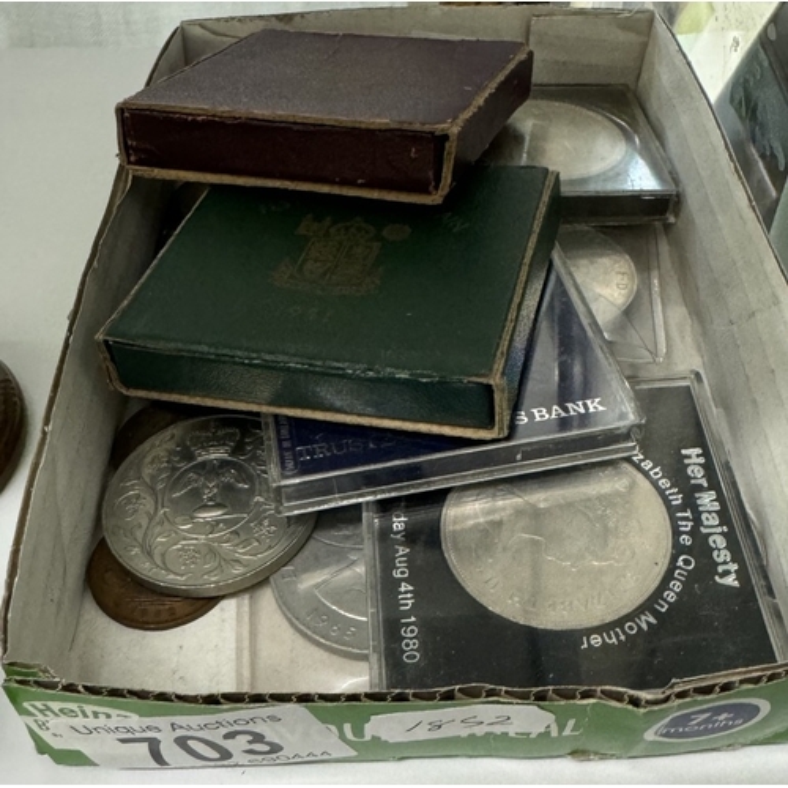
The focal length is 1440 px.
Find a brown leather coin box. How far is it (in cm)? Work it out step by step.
Position in the image: (328, 112)
Edge pixels: (120, 128), (527, 96)
Size in the image = sqrt((527 - 120)^2 + (128 - 96)^2) = 408 px
True size ≈ 7.5 cm
Distance from the camera = focal length * true size / size in the image = 1440 * 7.5 / 408 = 26.5 cm
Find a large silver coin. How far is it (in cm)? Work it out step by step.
Position in the image: (560, 546)
Edge pixels: (443, 549), (670, 541)
Size in the image = sqrt((670 - 443)^2 + (549 - 541)^2) = 227 px
True size ≈ 4.0 cm
Distance from the camera = focal length * true size / size in the image = 1440 * 4.0 / 227 = 25.4 cm
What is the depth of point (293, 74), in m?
0.279
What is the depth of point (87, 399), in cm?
25.7
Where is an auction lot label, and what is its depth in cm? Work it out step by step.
Position in the image: (199, 738)
Edge pixels: (29, 725), (353, 750)
Size in the image = sqrt((353 - 29)^2 + (750 - 725)^2) = 325 px
True size ≈ 5.0 cm
Distance from the camera = focal length * true size / size in the image = 1440 * 5.0 / 325 = 22.2 cm
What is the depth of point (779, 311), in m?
0.247
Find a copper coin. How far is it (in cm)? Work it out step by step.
Position in the image: (137, 596)
Edge pixels: (87, 574), (194, 620)
Size in the image = sqrt((194 - 87)^2 + (620 - 574)^2) = 116 px
True size ≈ 2.0 cm
Distance from the camera = focal length * true size / size in the image = 1440 * 2.0 / 116 = 24.8 cm
